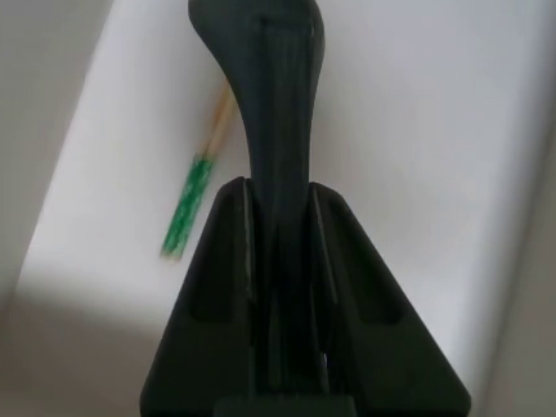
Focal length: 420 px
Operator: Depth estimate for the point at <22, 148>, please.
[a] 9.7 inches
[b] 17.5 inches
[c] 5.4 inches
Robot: [a] 9.7 inches
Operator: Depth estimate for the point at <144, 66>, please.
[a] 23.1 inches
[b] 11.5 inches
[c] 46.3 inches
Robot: [b] 11.5 inches
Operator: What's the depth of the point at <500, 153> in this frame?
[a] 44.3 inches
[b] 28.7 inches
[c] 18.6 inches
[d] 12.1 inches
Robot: [d] 12.1 inches
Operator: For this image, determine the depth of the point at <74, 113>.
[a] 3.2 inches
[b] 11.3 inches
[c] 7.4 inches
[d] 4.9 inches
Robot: [b] 11.3 inches
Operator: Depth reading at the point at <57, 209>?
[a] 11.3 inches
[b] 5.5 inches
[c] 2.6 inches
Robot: [a] 11.3 inches
